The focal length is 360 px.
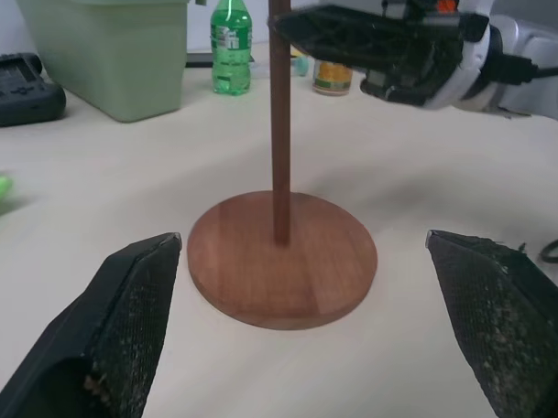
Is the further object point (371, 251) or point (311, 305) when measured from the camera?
point (371, 251)

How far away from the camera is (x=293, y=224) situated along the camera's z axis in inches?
11.35

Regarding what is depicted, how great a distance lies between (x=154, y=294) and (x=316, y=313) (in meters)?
0.154

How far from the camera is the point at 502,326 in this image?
0.071 m

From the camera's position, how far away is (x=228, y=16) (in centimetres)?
50.7

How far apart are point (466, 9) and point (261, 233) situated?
0.628 ft

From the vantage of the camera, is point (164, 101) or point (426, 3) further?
point (164, 101)

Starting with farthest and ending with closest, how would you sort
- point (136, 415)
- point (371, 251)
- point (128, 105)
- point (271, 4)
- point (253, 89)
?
point (253, 89), point (128, 105), point (371, 251), point (271, 4), point (136, 415)

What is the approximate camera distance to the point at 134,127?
44.9 centimetres

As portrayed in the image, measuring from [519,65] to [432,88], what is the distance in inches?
1.91

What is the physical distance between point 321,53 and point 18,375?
0.185 meters

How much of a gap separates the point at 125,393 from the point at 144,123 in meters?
0.445

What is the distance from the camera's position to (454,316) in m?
0.089

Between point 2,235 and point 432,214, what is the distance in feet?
1.182

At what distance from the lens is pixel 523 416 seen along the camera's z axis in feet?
0.215

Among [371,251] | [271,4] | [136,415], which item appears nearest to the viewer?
[136,415]

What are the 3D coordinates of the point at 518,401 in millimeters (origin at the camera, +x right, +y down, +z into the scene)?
(44, 36, 67)

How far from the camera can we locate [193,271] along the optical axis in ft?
0.797

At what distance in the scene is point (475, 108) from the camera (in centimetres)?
23.6

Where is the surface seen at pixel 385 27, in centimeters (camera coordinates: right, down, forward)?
(5.6, -9.6, 19.2)

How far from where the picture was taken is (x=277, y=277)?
24.1 cm

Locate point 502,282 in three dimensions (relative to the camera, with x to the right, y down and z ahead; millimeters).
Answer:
(44, 14, 70)

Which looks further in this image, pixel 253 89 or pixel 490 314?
pixel 253 89
